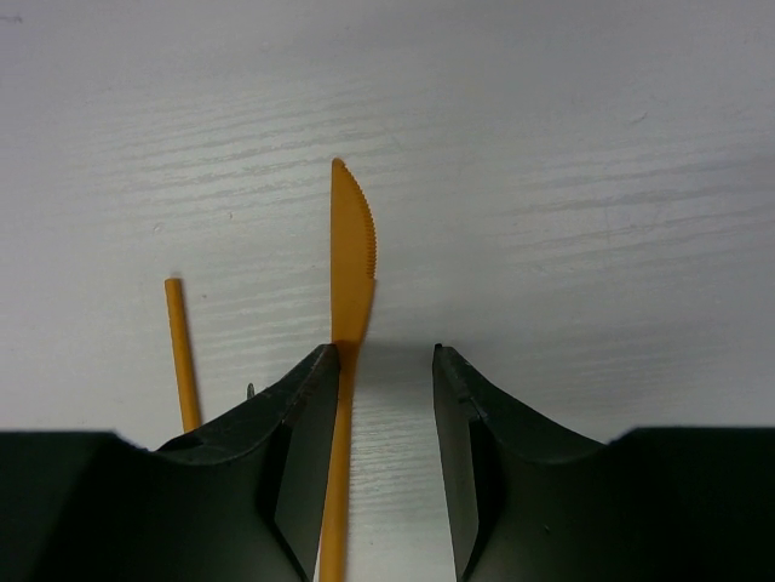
Should the gripper move right or left so that it ends up closer to the yellow chopstick at 173,285?
left
Left or right: which way does the slim orange plastic knife at 354,235 travel to reach the yellow chopstick at 173,285 in this shot?
left
would the gripper's fingertips end up beyond the slim orange plastic knife at 354,235 after going 2 in forward? Reply YES or NO.
YES
